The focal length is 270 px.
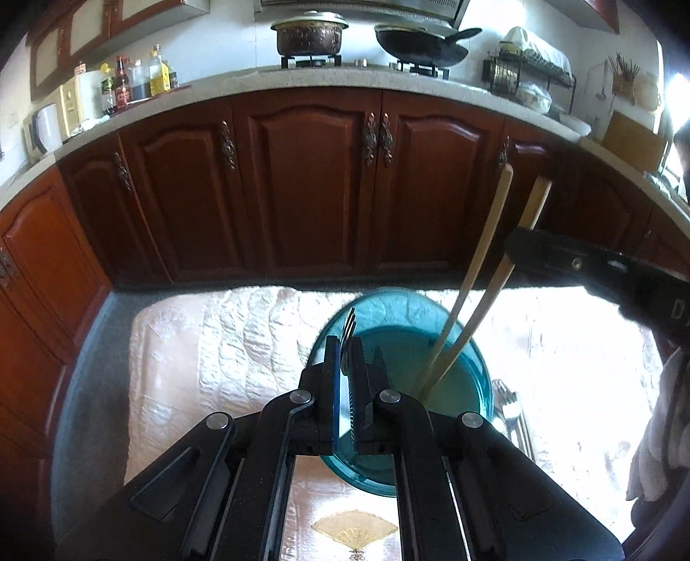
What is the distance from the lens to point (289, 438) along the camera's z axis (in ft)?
0.205

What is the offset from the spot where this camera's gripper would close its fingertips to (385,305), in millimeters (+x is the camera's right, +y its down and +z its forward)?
(29, -20, 38)

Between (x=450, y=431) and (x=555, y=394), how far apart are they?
312 millimetres

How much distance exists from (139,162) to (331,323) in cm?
86.1

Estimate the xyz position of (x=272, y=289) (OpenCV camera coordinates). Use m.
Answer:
(-0.076, 0.008, 0.288)

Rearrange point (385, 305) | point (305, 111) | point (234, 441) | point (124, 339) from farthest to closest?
point (124, 339) > point (305, 111) > point (385, 305) > point (234, 441)

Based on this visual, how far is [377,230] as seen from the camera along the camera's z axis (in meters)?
0.873

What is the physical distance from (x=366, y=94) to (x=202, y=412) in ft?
2.400

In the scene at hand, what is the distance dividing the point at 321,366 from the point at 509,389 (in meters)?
0.267

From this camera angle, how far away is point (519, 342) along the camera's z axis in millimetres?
270

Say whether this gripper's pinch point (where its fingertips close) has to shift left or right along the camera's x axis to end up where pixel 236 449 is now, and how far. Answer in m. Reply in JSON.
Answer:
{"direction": "left", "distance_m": 0.029}

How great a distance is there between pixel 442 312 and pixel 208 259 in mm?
926

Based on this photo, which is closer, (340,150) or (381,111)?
(381,111)

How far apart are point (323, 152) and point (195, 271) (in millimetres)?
660

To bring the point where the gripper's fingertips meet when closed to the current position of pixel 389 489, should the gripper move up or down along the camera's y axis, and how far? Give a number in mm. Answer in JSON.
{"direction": "down", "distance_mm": 76}

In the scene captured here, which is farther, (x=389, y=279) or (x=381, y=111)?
(x=389, y=279)

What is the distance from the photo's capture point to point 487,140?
2.121ft

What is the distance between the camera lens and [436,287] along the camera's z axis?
108.7cm

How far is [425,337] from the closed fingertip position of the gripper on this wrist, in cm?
7.5

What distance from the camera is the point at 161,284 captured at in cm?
95.2

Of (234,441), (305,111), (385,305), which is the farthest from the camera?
(305,111)

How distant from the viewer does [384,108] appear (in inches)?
23.20

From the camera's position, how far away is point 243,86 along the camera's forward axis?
501 mm

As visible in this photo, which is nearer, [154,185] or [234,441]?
[234,441]

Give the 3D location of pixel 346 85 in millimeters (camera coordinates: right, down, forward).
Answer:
(13, -488, 530)

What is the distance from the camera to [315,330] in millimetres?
261

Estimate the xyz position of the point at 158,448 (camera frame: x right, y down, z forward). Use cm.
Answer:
(-18.2, 16.5, 17.8)
